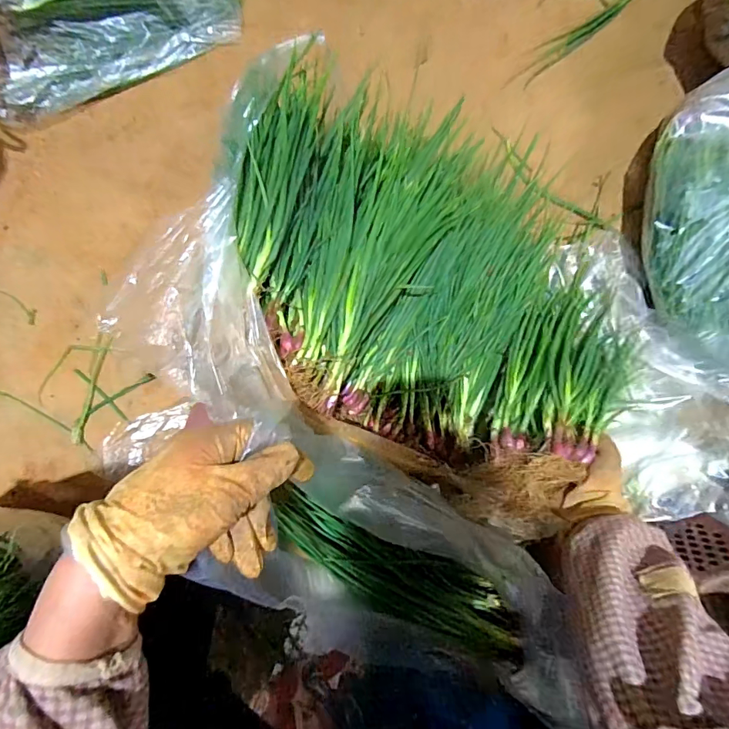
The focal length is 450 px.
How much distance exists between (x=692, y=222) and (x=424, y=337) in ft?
1.200

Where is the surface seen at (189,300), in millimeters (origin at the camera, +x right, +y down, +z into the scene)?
(-190, -70, 469)

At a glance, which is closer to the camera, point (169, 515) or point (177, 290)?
point (169, 515)

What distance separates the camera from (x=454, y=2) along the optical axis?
0.718m

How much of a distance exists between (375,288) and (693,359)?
18.08 inches

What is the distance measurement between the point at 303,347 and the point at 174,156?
1.592 ft

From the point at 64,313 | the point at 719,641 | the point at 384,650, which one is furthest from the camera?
the point at 64,313

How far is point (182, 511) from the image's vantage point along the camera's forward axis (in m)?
0.214

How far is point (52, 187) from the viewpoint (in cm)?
69.7

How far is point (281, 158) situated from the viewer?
18.96 inches

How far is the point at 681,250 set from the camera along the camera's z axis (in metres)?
0.623

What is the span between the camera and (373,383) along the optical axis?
0.586 m

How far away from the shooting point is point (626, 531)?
40.4 cm

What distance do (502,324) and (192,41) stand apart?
659mm

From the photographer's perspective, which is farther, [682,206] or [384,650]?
[682,206]

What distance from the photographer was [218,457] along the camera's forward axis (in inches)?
9.36

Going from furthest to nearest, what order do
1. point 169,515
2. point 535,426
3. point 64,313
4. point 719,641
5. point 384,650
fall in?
point 64,313 → point 535,426 → point 384,650 → point 719,641 → point 169,515

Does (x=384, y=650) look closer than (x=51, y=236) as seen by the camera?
Yes

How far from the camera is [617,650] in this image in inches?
12.40

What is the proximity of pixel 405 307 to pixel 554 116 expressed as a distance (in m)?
0.444

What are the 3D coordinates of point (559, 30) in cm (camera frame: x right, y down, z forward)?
(30.1, -52.5, 74.2)

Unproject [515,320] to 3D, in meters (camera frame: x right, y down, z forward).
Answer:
(0.207, -0.062, 0.656)

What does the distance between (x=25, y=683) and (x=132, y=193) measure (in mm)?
718
